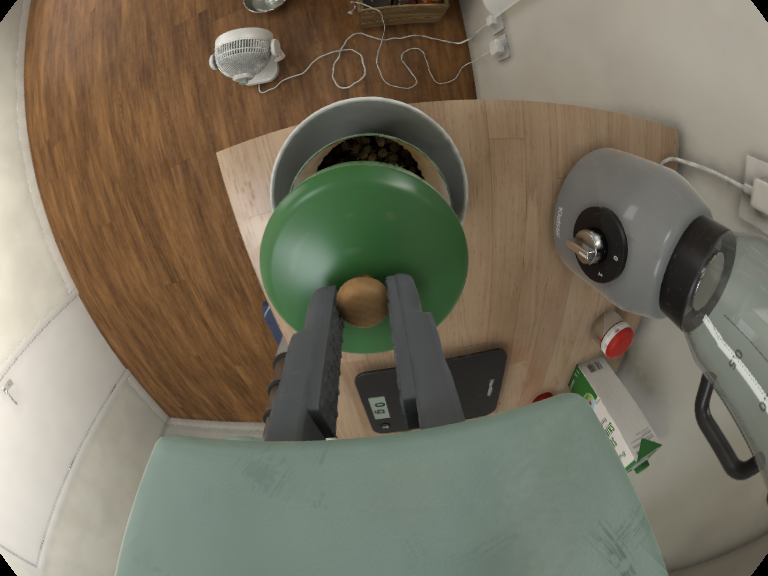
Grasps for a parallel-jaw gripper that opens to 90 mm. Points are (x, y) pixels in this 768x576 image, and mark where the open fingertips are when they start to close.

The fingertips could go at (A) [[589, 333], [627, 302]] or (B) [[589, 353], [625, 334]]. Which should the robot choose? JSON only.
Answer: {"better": "B", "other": "misses"}

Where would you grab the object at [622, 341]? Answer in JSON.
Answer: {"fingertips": [[595, 351], [628, 315]]}

